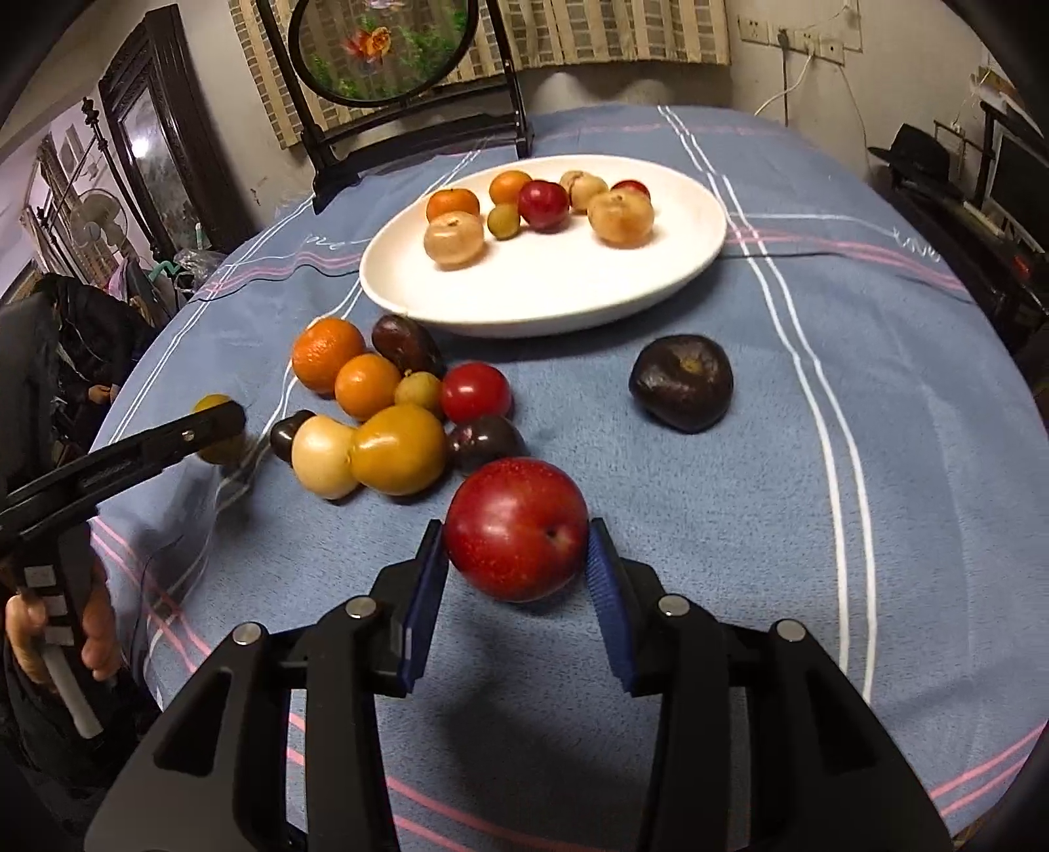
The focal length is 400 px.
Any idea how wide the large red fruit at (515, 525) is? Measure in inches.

Side to side, the width of the large red fruit at (515, 525) is about 1.6 inches.

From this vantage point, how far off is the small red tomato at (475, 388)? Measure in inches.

The z-distance from the camera to the small red tomato at (475, 388) is 6.6 inches.

